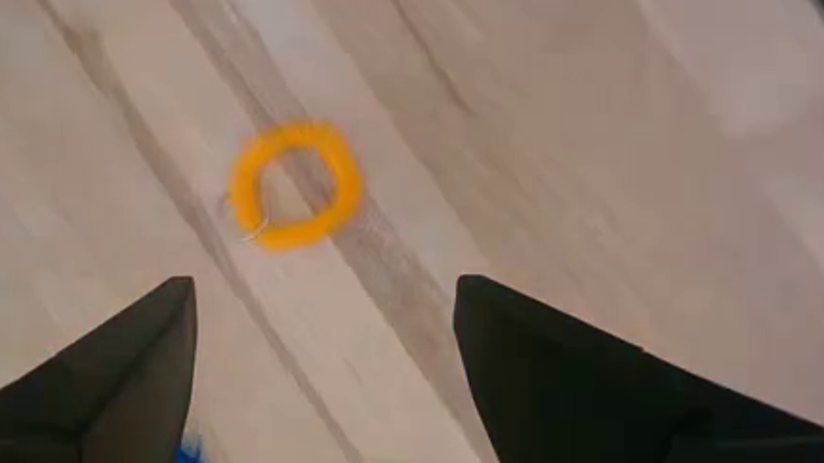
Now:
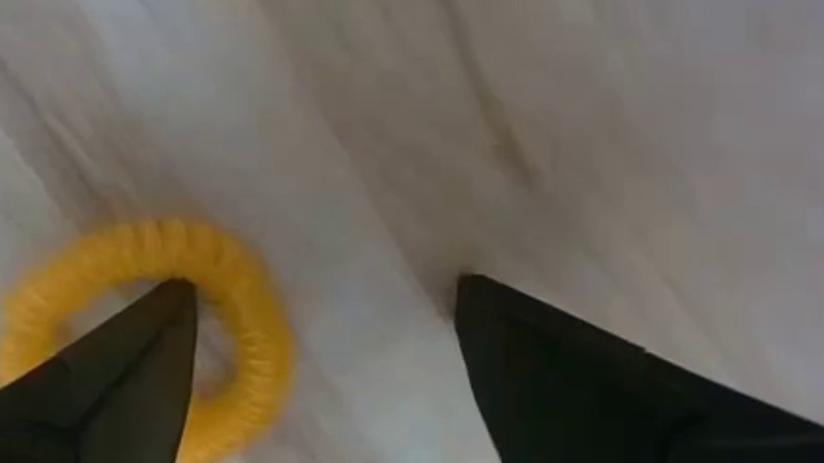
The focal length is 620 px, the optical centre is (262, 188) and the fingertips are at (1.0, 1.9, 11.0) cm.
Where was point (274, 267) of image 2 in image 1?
[352, 151]
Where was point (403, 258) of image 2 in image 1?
[411, 151]
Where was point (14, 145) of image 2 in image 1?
[228, 88]
